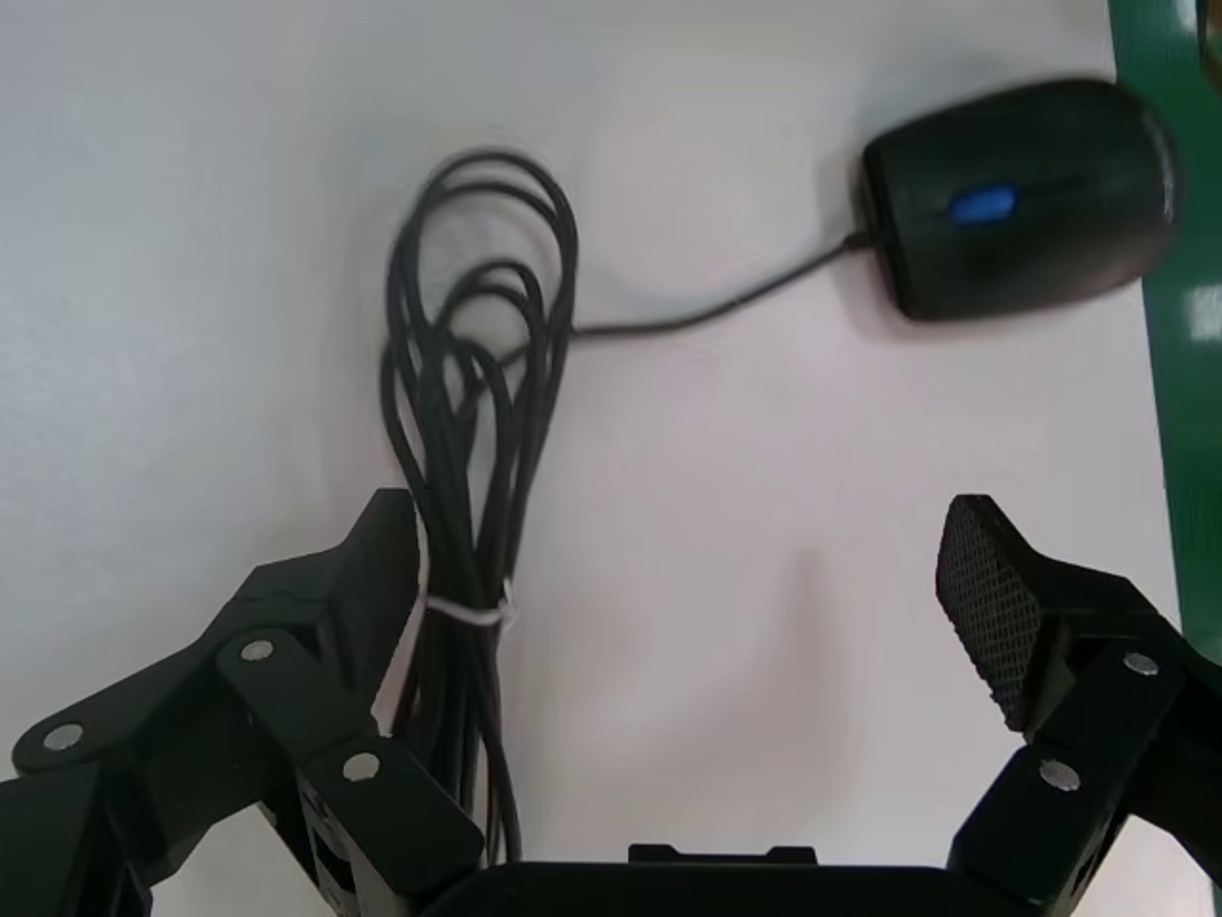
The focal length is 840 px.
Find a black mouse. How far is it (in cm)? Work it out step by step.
Location: (1024, 182)
Edge pixels: (872, 227), (1176, 170)
Span in pixels = √((1176 − 872)² + (227 − 170)²) = 309 px
True span ≈ 8.1 cm
Distance = focal length × true span / span in pixels = 840 × 8.1 / 309 = 22.0 cm
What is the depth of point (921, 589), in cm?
21.4
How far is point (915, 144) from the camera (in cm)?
20.5
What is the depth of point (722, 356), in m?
0.197
